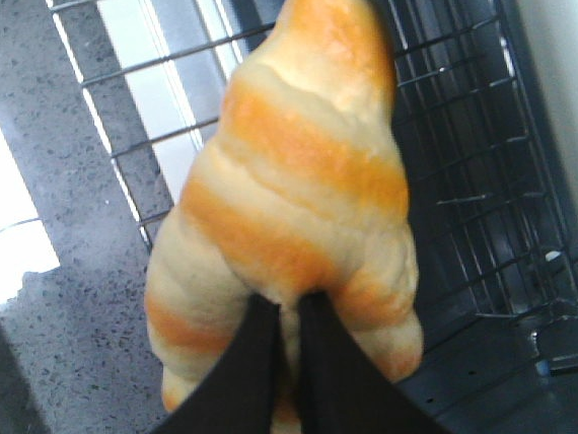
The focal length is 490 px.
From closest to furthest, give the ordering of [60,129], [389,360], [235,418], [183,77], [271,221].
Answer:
[235,418]
[271,221]
[389,360]
[183,77]
[60,129]

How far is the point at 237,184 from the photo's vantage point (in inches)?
4.12

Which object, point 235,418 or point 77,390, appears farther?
point 77,390

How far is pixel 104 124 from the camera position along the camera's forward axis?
0.730 ft

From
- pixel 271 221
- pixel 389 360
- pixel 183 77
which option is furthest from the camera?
pixel 183 77

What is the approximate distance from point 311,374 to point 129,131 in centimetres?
17.2

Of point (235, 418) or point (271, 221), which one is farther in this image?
point (271, 221)

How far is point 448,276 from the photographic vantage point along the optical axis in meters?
0.250

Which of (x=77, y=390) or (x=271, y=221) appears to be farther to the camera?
(x=77, y=390)

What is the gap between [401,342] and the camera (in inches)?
4.91

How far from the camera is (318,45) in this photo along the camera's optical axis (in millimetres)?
110

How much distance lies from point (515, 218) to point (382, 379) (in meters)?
0.196

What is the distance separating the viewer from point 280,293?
0.107 m

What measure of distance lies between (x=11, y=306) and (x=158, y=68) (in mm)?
117

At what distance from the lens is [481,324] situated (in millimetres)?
250

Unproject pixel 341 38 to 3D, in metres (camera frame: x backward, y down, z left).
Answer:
(-0.111, -0.040, -0.012)

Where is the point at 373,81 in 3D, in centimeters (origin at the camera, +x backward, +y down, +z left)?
(-11.3, -3.1, -2.0)

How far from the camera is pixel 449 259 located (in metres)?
0.249

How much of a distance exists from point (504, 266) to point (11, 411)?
0.231 meters

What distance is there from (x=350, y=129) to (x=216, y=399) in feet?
0.204

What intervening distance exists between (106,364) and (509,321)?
7.49 inches

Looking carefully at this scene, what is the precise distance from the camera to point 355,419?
69 mm

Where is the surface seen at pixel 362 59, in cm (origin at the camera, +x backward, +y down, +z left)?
(-11.2, -3.6, -1.7)
